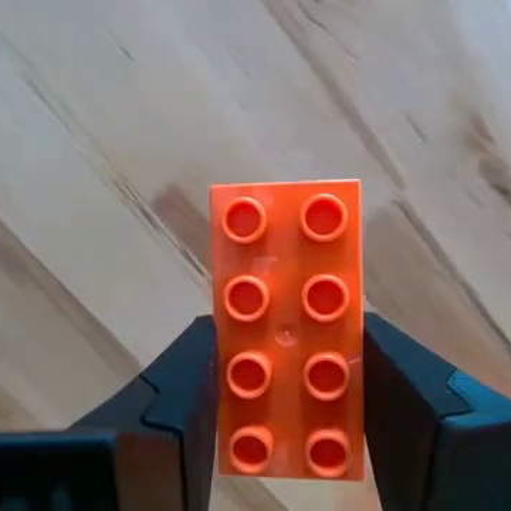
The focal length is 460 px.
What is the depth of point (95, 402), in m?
0.18
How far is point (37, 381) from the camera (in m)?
0.17
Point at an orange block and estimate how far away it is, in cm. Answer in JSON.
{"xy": [284, 224], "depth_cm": 9.7}
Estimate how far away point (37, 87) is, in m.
0.16
